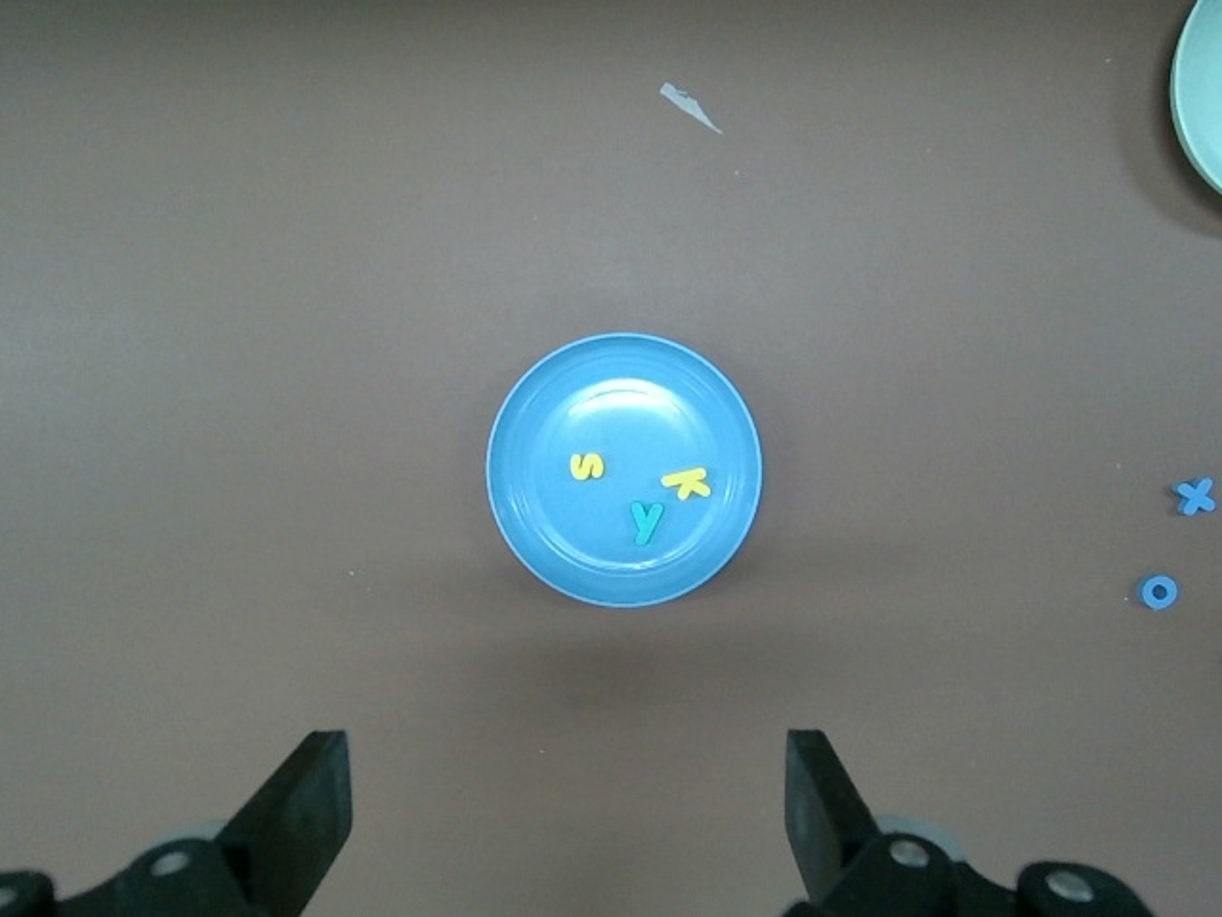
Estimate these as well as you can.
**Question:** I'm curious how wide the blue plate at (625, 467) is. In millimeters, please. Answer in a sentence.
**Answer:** Side to side, the width of the blue plate at (625, 467) is about 196 mm.

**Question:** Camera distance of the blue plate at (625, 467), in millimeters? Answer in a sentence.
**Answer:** The depth of the blue plate at (625, 467) is 549 mm.

